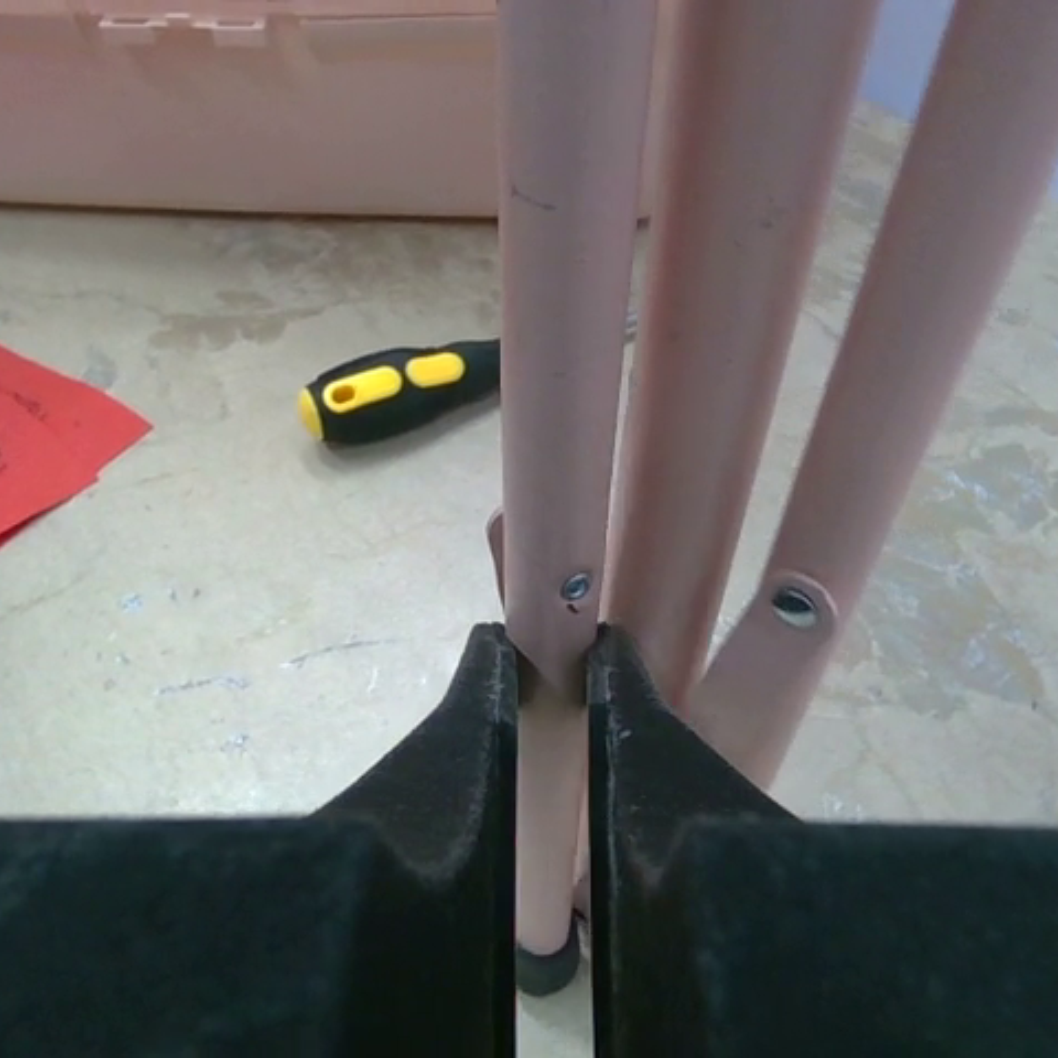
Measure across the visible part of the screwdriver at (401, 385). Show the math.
Physical size ≈ 3.1 cm
Edge pixels: (389, 349), (415, 428)
Apparent size = √((415 - 389)² + (428 - 349)²) = 83 px
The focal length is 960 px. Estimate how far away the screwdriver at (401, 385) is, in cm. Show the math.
Distance = focal length · physical size / apparent size = 960 · 3.1 / 83 = 35.9 cm
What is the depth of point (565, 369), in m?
0.11
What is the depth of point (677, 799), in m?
0.08
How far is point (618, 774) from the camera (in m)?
0.09
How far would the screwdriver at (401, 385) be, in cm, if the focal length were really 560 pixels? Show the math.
Distance = focal length · physical size / apparent size = 560 · 3.1 / 83 = 20.9 cm
